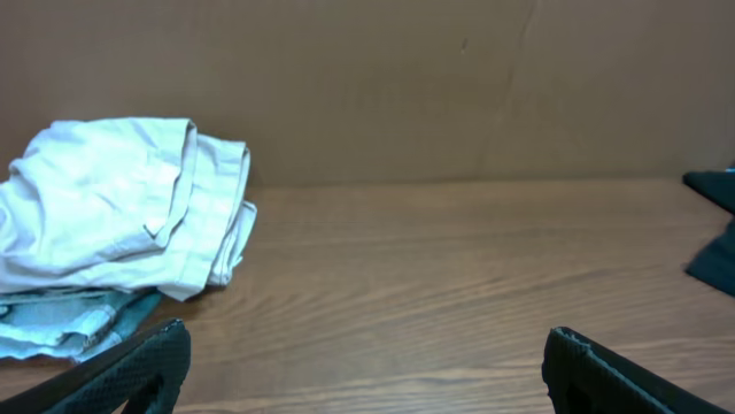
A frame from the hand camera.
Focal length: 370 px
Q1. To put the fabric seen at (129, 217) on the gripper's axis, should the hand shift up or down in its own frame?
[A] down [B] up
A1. A

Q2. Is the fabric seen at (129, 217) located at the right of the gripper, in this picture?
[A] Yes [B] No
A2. B

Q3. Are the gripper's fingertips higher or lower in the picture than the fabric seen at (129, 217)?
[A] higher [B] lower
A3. B

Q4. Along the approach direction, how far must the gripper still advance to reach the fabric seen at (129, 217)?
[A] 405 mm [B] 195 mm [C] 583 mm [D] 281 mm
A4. D

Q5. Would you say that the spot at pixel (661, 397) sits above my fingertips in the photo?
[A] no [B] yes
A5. A

